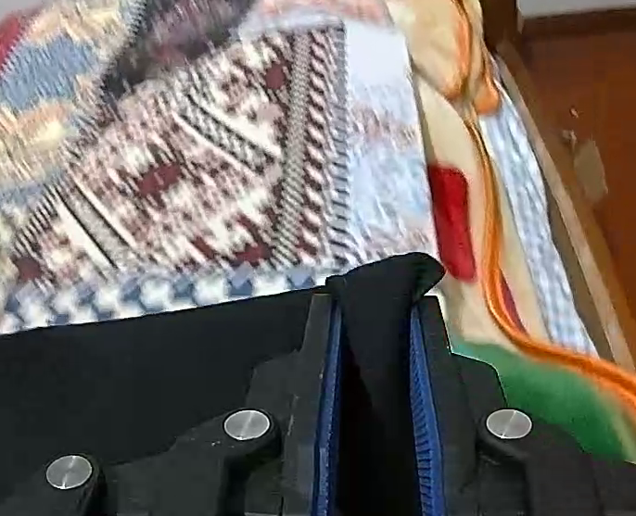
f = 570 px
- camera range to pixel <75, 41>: 0.58 meters.
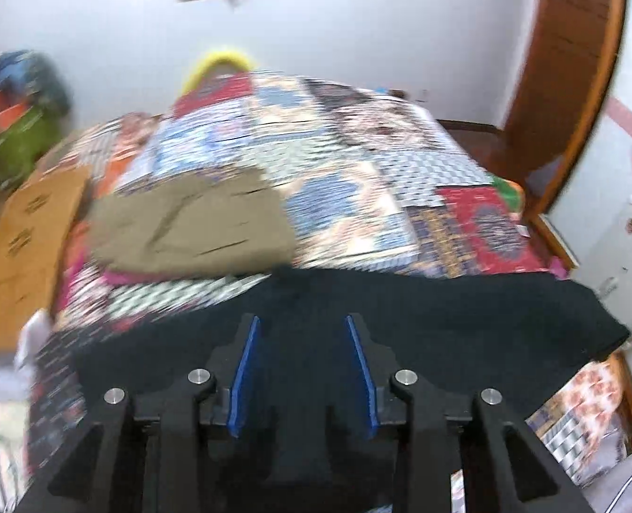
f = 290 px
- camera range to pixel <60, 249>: 0.41 meters.
